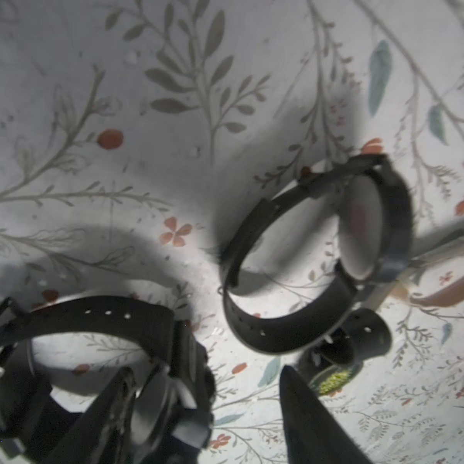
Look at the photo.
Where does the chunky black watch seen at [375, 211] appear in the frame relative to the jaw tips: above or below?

The chunky black watch seen at [375, 211] appears above the jaw tips in the frame.

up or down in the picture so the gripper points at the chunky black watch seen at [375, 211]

It's up.

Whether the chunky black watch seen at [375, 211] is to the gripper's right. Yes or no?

Yes.

